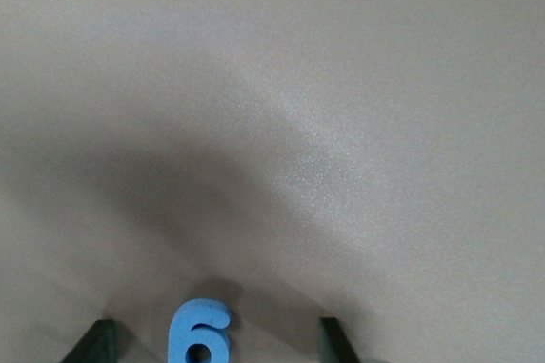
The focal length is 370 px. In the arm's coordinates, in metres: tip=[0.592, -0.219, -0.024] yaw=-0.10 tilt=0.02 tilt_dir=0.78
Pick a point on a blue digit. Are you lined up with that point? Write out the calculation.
Blue digit: pixel (200, 320)
Going straight down, the gripper lands at: (217, 327)
Offset right in the image ≈ -0.005 m
Offset up in the image ≈ 0.015 m
Image right, in the arm's axes = (cos(yaw), sin(yaw)) = (cos(-0.10), sin(-0.10)) = (0.995, -0.100)
Image up, in the arm's axes = (-sin(yaw), cos(yaw)) = (0.100, 0.995)
Move = offset right × image right + offset up × image up = -0.005 × (0.995, -0.100) + 0.015 × (0.100, 0.995) = (-0.003, 0.015) m
Goal = tip + move = (0.592, -0.219) + (-0.003, 0.015) = (0.589, -0.204) m
Distance to move = √((-0.003)² + 0.015²) = 0.015 m
Lined up (within 0.02 m)? 0.015 < 0.02, so yes
